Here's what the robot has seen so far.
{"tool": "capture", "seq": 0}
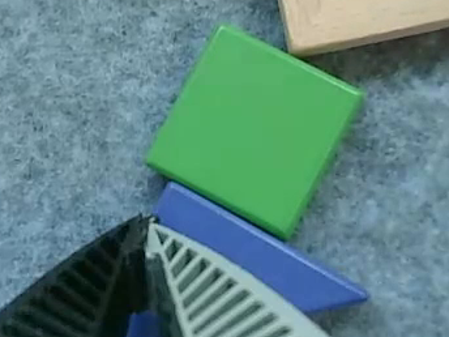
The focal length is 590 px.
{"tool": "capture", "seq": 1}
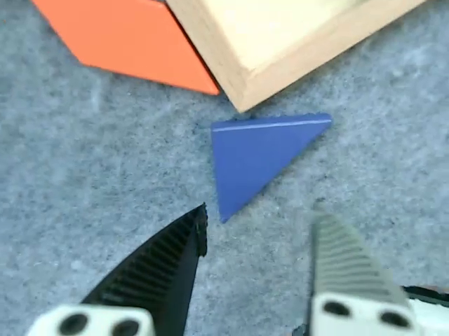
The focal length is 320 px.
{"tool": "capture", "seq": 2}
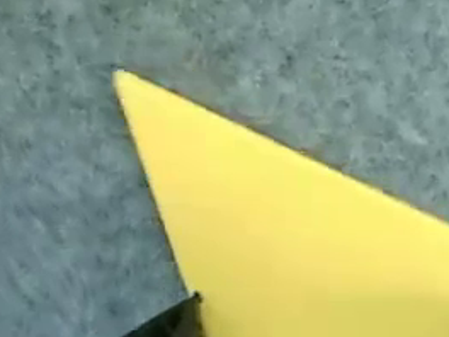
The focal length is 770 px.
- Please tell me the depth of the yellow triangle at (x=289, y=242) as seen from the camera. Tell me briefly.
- About 4.7 in.
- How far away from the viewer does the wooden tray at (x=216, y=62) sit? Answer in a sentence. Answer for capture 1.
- The depth is 4.3 in.
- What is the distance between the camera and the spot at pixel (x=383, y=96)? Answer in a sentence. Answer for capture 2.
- I'd say 4.8 in.
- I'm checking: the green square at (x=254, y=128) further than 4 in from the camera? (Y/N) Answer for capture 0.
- Y.
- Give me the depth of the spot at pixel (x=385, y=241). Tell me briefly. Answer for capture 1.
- 6.5 in, roughly.
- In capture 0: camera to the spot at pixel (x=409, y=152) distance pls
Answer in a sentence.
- I'd say 5.3 in.
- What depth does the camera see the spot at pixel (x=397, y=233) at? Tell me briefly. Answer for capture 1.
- Roughly 6.4 in from the viewpoint.
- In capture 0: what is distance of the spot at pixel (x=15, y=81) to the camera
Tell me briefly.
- Roughly 5.5 in from the viewpoint.
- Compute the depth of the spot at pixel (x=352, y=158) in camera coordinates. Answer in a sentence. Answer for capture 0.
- It's 5.3 in away.
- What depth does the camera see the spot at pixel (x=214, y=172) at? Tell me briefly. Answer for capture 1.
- Depth: 5.6 in.
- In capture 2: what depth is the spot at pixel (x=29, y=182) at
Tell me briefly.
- 5.2 in or so.
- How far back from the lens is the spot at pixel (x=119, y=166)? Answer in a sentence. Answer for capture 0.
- That's 5.4 in.
